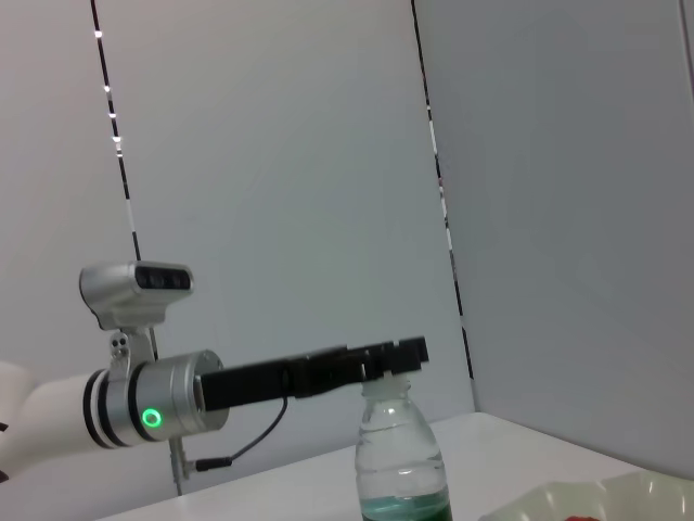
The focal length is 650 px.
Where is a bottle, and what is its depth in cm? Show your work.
Pixel: (401, 468)
Opposite edges: (354, 456), (438, 445)
Size in the image = sqrt((438 - 354)**2 + (456 - 445)**2) = 85 px
Physical size ~ 5.7 cm
Depth = focal length * physical size / size in the image = 650 * 5.7 / 85 = 43.6 cm
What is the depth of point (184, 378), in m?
0.435
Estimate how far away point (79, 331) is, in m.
0.756
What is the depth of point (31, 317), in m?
0.738
